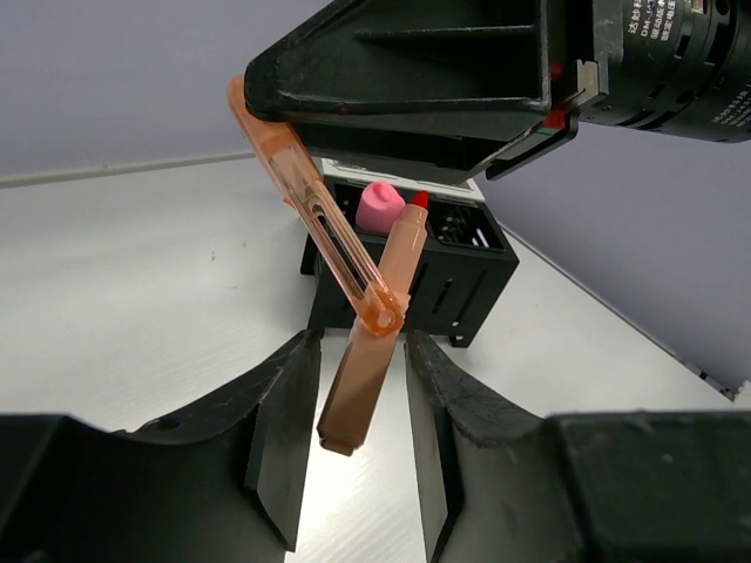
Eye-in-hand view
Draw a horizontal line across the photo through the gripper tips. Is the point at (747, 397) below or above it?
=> below
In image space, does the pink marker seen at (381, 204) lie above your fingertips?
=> yes
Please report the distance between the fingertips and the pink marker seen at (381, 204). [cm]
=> 27.9cm
